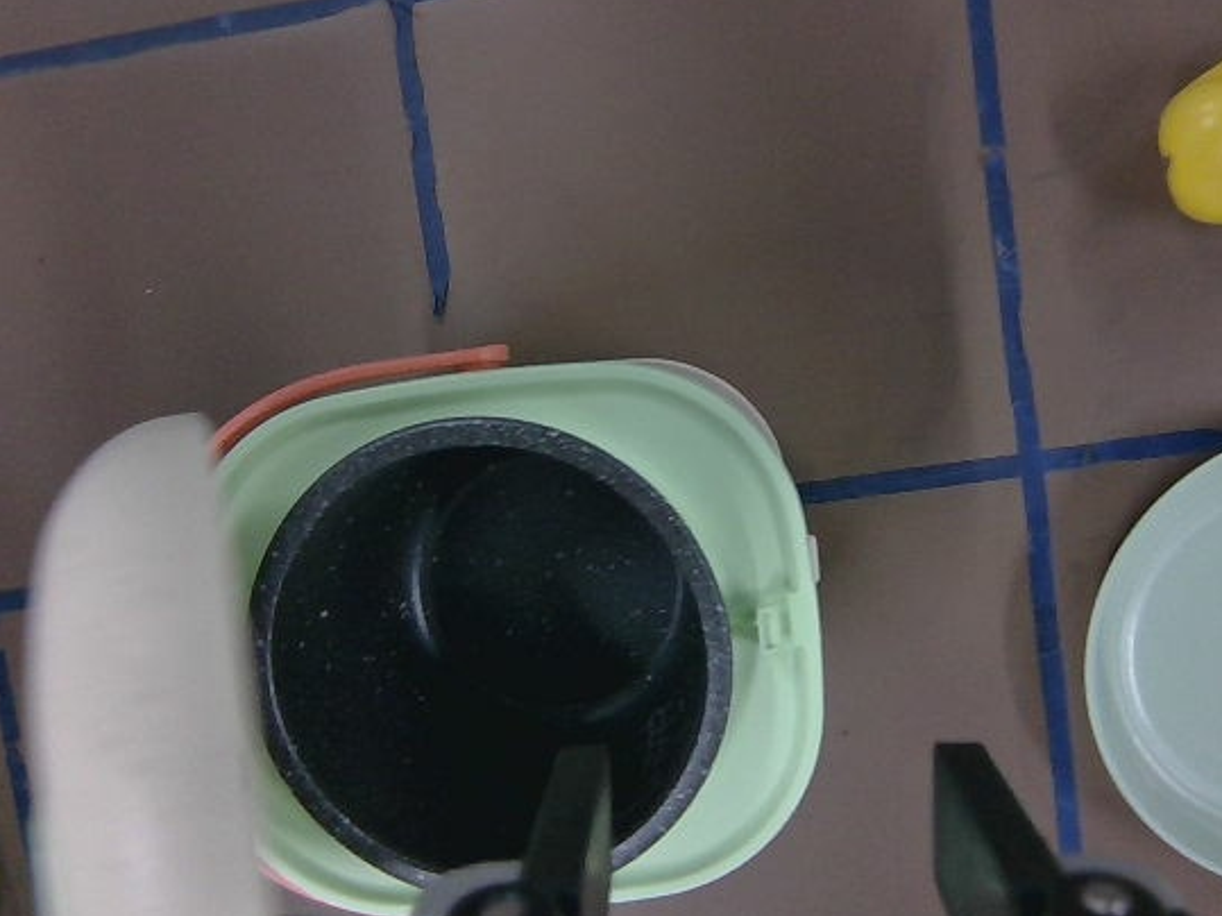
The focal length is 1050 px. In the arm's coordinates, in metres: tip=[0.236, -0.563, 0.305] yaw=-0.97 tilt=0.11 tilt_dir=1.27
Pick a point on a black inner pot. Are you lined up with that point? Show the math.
Black inner pot: at (495, 638)
Going straight down, the gripper lands at: (769, 621)
Offset right in the image ~ -0.111 m
Offset up in the image ~ -0.033 m
Image right, in the arm's axes = (cos(yaw), sin(yaw)) = (cos(-0.97), sin(-0.97)) = (0.565, -0.825)
Image up, in the arm's axes = (-sin(yaw), cos(yaw)) = (0.825, 0.565)
Move = offset right * image right + offset up * image up = -0.111 * (0.565, -0.825) + (-0.033) * (0.825, 0.565) = (-0.090, 0.073) m
Target = tip + move = (0.236, -0.563) + (-0.090, 0.073) = (0.146, -0.490) m
Length of the move = sqrt((-0.090)**2 + 0.073**2) = 0.116 m
Lined up (within 0.02 m)? 0.116 >= 0.02, so no
